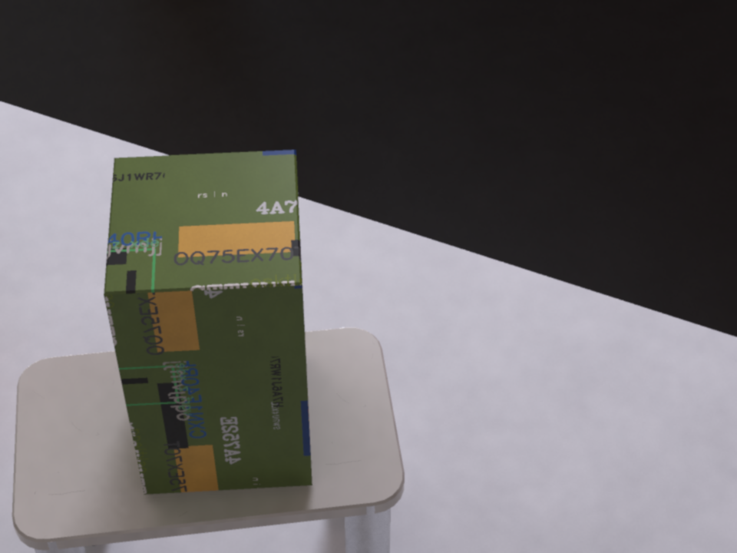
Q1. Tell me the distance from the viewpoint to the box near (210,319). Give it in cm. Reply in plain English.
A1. I'd say 52.3 centimeters.

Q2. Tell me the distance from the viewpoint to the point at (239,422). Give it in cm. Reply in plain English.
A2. I'd say 57.0 centimeters.

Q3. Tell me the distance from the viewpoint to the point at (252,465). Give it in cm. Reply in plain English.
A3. I'd say 59.2 centimeters.

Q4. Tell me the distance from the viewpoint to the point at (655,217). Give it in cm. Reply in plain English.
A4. I'd say 202.0 centimeters.

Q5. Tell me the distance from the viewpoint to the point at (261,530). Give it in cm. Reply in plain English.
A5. I'd say 74.1 centimeters.

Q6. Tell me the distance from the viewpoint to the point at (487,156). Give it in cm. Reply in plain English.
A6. I'd say 210.5 centimeters.

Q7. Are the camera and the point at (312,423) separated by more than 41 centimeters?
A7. yes

